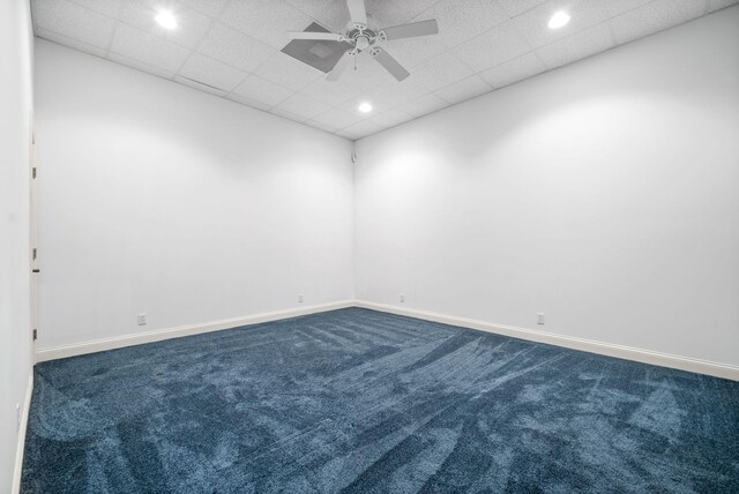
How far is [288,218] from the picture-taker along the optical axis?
17.5 feet

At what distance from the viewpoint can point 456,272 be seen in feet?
15.7

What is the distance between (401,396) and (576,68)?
157 inches

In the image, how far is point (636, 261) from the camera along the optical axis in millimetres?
3289

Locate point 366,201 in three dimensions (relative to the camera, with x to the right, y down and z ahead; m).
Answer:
(-0.05, -0.86, 6.11)

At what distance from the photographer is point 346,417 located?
219 cm

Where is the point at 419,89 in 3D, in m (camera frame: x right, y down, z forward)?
(0.67, -2.10, 4.33)

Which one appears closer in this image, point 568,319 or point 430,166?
point 568,319

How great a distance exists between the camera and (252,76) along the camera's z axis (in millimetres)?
3998

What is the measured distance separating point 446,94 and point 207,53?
2977mm

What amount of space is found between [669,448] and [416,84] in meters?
4.16

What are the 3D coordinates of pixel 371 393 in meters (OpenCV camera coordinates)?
(0.01, 1.15, 2.55)

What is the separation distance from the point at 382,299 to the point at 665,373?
3.78 m

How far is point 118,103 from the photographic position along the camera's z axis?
12.1 feet

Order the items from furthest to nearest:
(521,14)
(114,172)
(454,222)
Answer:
1. (454,222)
2. (114,172)
3. (521,14)

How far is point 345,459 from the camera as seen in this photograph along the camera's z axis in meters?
1.75

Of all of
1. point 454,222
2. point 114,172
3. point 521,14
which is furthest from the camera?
point 454,222

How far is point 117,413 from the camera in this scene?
222cm

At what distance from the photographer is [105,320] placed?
11.7 feet

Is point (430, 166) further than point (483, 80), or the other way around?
point (430, 166)

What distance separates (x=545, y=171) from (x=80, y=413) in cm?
490

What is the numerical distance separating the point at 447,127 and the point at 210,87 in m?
3.34

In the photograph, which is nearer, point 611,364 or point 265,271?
point 611,364
